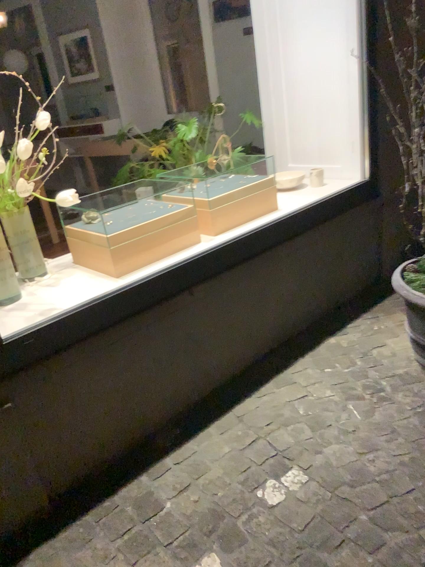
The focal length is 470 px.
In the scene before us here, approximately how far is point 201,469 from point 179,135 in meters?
2.13

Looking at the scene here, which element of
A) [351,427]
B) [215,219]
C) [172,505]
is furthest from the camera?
[215,219]

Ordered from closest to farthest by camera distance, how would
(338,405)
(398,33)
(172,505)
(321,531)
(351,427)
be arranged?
1. (321,531)
2. (172,505)
3. (351,427)
4. (338,405)
5. (398,33)

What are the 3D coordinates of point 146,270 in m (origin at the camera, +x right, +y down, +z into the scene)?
(-0.28, -0.03, 2.00)

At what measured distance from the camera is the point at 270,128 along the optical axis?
3180mm

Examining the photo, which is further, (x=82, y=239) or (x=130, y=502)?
(x=82, y=239)

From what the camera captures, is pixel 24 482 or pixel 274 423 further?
pixel 274 423

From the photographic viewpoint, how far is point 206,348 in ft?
6.94

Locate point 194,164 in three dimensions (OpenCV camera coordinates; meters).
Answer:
(-0.11, -0.75, 3.14)

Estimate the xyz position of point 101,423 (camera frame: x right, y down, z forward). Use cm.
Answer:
(-42, 56, 181)

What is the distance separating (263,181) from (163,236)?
0.68 meters

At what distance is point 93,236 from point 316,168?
1668 millimetres

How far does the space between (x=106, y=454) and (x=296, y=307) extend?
48.3 inches

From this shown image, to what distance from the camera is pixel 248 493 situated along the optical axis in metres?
1.66

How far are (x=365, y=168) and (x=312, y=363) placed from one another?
1.22m

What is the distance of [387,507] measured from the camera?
1.57 m

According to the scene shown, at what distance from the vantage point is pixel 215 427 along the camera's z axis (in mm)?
1974

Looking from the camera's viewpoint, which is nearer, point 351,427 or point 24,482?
point 24,482

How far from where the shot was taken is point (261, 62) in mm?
3061

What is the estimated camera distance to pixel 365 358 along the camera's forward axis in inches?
90.4

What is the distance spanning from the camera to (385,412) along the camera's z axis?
1951mm

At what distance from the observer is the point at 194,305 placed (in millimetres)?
2018

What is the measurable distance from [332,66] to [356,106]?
0.28 meters
